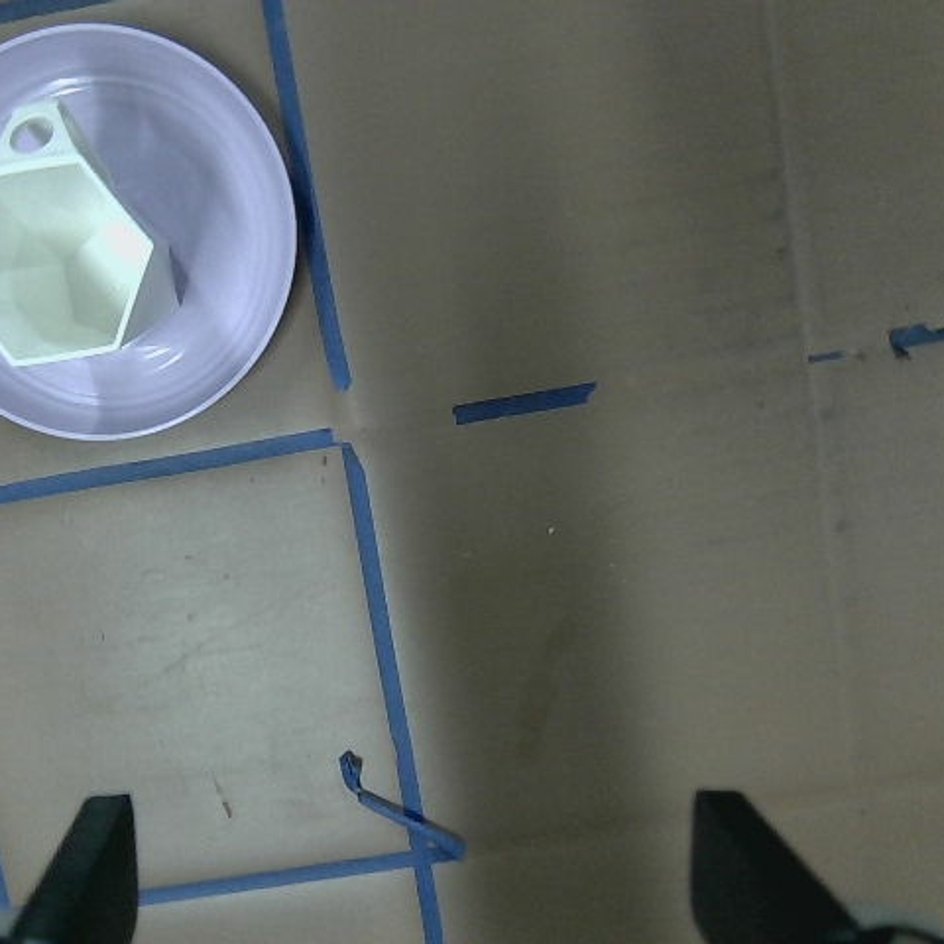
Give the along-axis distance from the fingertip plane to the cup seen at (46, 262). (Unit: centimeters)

The cup seen at (46, 262): 30.0 cm.

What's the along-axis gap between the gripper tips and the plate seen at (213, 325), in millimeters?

Around 322 mm to go.

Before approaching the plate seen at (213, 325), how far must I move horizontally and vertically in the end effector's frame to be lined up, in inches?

It's 3.2 in to the left and 4.0 in up.

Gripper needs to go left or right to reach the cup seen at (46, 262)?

Going by the photo, left.

